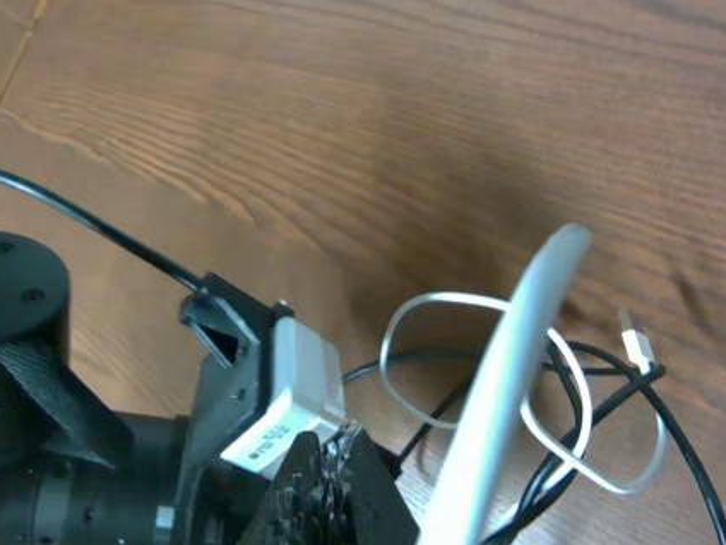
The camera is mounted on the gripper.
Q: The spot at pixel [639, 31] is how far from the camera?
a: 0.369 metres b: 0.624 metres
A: a
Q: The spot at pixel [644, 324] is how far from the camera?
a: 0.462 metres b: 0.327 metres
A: b
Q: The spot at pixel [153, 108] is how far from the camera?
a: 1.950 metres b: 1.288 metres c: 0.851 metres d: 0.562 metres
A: d
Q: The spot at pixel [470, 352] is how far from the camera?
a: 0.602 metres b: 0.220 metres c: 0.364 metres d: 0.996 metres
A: c
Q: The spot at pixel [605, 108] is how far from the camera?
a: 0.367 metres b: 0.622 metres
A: a
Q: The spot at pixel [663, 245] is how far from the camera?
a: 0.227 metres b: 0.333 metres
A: b
